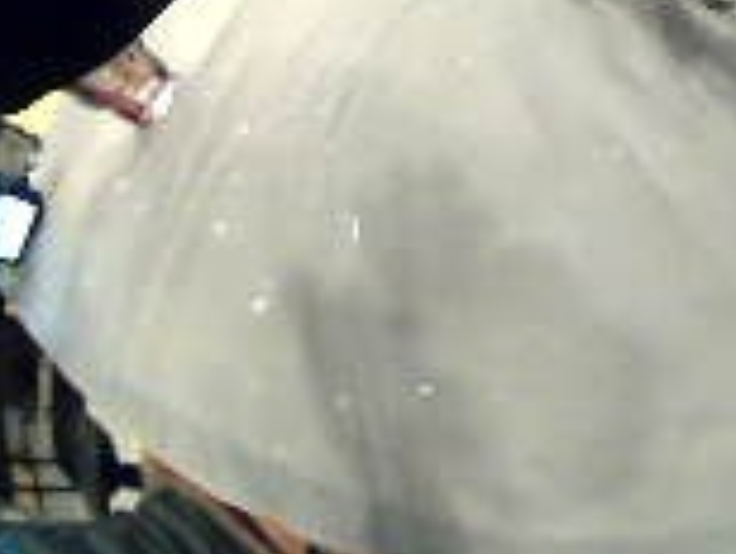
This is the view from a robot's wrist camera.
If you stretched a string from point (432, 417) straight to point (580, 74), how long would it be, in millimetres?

about 238 millimetres

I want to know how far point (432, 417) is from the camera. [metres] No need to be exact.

about 0.21 metres

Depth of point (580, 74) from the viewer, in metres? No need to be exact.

about 0.19 metres

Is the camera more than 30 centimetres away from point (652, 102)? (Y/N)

N

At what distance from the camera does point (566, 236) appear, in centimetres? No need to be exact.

about 19 centimetres

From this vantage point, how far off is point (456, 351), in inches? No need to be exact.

about 8 inches

